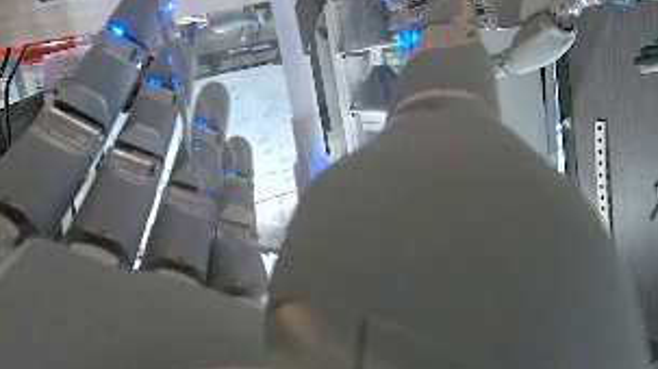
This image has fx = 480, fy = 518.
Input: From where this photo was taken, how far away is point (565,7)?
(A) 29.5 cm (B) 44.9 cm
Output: (B) 44.9 cm
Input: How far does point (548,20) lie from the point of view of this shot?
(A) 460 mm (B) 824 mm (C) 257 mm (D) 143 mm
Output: (A) 460 mm
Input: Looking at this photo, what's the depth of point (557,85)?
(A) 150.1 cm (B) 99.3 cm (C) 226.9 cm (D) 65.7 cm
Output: (C) 226.9 cm
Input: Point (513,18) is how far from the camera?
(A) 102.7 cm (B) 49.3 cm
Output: (B) 49.3 cm
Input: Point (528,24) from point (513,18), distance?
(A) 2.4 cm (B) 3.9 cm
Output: (A) 2.4 cm
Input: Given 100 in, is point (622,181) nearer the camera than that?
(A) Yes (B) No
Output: (A) Yes
